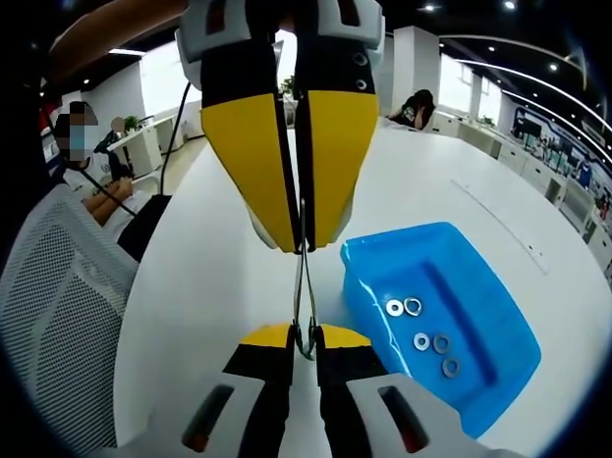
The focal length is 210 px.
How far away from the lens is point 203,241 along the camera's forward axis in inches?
9.17

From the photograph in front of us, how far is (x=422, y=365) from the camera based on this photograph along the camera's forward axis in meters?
0.12

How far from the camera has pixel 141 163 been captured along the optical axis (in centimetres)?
242.1

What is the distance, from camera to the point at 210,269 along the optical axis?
20.0 centimetres

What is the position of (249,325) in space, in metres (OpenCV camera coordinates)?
(-0.047, 0.079, 0.153)

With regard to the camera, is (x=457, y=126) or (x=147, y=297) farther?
(x=457, y=126)

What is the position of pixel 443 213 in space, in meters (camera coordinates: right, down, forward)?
(0.213, -0.025, 0.272)

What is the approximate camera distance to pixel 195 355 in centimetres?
12.7

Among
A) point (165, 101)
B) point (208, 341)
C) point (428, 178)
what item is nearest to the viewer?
point (208, 341)

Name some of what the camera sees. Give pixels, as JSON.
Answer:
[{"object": "container", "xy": [483, 336]}, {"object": "tweezers", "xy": [304, 286]}]

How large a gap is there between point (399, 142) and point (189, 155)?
3.47m

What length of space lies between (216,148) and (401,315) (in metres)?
0.17

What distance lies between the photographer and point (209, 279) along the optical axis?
0.19 m

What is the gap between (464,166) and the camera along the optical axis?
0.45 m

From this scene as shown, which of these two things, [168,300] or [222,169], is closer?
[168,300]

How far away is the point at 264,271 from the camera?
198 mm

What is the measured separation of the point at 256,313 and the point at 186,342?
0.07 metres

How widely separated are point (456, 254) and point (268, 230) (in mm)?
182
